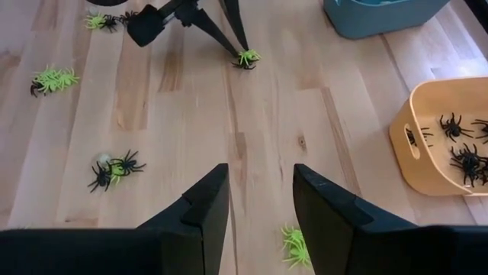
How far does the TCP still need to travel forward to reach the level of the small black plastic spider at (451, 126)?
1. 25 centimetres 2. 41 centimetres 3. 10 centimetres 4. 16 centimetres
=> 4.
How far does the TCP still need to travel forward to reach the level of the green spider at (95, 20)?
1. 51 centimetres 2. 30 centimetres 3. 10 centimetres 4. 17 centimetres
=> 2.
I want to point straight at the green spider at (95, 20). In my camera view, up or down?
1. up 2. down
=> 1.
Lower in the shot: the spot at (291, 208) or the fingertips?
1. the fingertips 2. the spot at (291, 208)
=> 2.
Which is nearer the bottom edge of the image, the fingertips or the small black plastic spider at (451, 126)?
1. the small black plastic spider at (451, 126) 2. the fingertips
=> 2.
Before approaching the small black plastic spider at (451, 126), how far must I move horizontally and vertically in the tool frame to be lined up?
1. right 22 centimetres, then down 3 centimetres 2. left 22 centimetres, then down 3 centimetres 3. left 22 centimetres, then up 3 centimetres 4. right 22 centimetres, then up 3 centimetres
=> 1.
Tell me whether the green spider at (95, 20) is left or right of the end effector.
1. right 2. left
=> 2.
